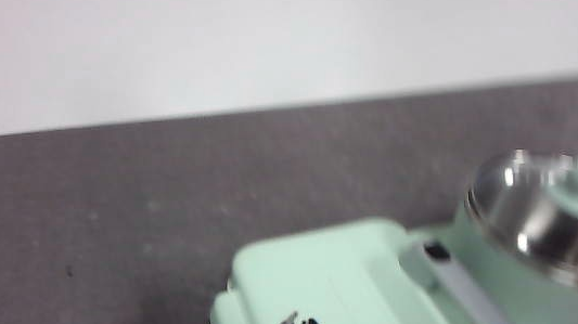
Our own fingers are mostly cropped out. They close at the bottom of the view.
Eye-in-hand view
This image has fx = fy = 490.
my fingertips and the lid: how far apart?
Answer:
34.5 centimeters.
